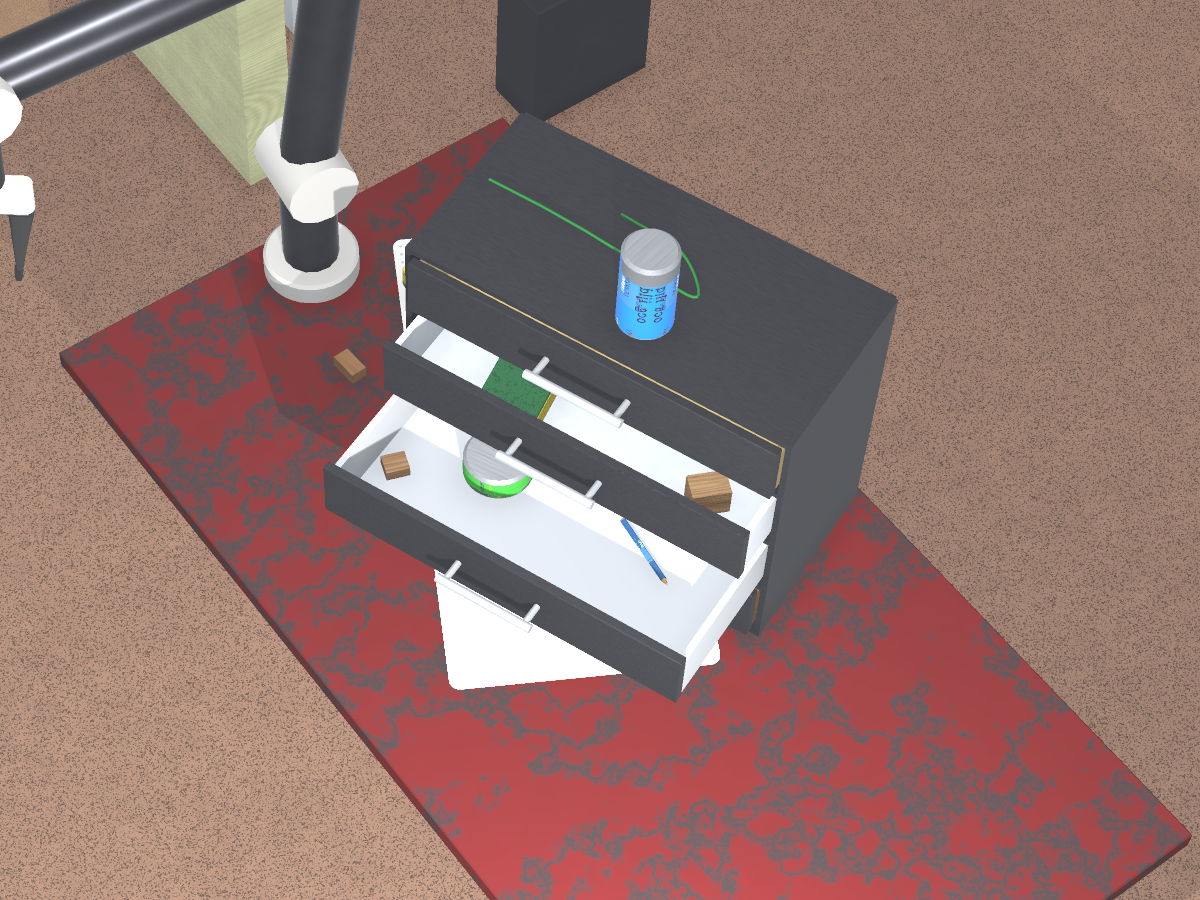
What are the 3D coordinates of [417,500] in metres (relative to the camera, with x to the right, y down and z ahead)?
(-0.216, 0.060, 3.321)

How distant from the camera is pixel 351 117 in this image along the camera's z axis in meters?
5.05

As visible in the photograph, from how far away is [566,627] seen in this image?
3194 mm

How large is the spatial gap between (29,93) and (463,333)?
55.2cm

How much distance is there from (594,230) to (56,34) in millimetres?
637

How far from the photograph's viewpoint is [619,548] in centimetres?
329.5

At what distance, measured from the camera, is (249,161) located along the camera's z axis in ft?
16.06

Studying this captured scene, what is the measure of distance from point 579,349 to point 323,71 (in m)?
0.50

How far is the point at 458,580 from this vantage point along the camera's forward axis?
128.16 inches

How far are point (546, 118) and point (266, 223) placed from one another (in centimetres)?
55.0

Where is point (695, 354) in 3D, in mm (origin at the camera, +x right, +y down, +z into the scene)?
(106, -106, 3108)

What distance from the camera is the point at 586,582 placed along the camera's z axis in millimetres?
3266

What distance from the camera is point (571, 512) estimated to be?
130.77 inches

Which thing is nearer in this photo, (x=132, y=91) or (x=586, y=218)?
(x=586, y=218)

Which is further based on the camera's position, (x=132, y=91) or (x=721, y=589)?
(x=132, y=91)

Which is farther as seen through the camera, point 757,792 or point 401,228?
point 401,228

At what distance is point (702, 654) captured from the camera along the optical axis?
10.481 ft

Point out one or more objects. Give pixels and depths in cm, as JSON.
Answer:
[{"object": "pencil", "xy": [642, 549], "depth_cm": 328.8}]
